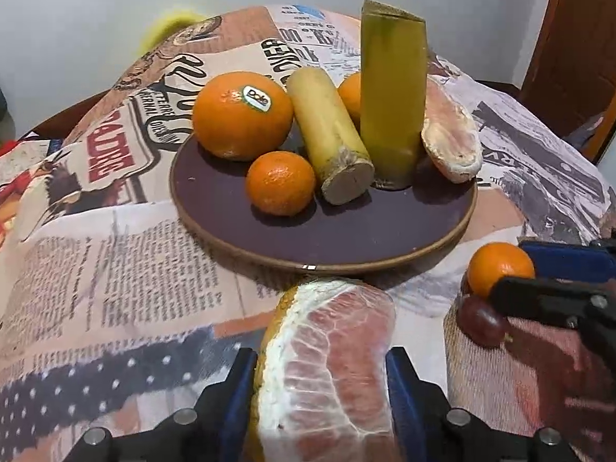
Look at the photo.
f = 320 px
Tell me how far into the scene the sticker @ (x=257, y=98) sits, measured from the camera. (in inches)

6.5 in.

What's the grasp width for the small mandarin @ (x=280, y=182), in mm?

37 mm.

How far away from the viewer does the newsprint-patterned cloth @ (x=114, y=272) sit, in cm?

14.4 cm.

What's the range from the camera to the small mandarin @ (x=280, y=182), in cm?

15.3 cm.

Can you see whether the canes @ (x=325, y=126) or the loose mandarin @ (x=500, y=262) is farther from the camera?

The canes.

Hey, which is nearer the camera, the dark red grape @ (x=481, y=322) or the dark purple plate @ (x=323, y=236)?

The dark red grape.

